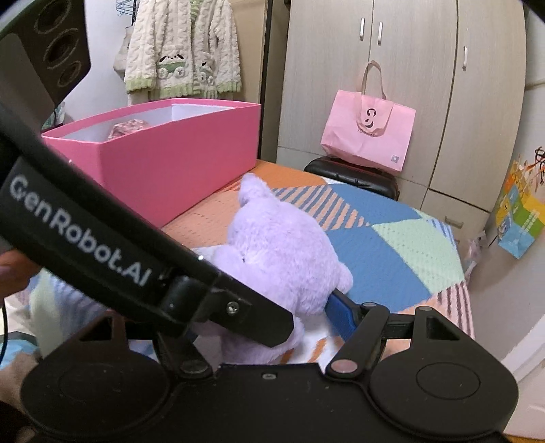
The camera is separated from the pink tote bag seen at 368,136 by 0.810 m.
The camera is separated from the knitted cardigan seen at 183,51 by 0.800 m.
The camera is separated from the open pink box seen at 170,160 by 0.238 m.
